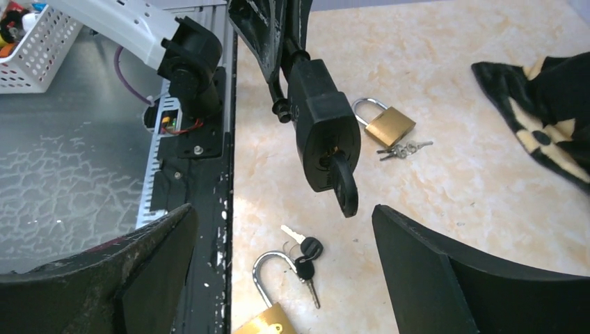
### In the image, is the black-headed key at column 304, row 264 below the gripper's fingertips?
Yes

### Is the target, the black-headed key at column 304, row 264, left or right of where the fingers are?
Right

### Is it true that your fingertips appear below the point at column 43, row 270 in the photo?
No

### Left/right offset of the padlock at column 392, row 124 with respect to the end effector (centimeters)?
Right by 15.6 centimeters

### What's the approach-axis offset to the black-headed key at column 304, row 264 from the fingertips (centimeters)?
~7.2 centimeters

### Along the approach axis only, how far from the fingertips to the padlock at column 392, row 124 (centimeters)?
~27.6 centimeters

